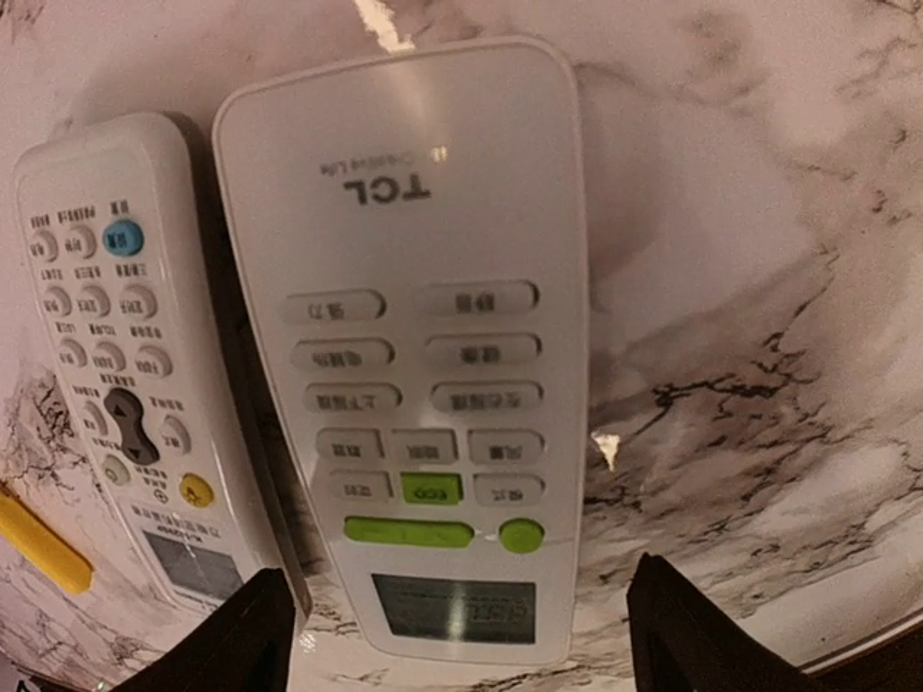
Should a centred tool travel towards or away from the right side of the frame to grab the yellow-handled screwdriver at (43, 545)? Away from.
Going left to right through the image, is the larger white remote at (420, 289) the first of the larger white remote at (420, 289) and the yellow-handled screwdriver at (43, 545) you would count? No.
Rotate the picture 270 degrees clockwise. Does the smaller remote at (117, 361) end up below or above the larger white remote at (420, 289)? Below.
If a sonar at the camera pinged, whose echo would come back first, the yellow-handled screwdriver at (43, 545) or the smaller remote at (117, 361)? The smaller remote.
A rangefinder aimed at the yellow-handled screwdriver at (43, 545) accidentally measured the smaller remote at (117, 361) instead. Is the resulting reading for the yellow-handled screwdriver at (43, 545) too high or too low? Too low.
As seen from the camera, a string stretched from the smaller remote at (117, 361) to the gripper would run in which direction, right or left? Right.
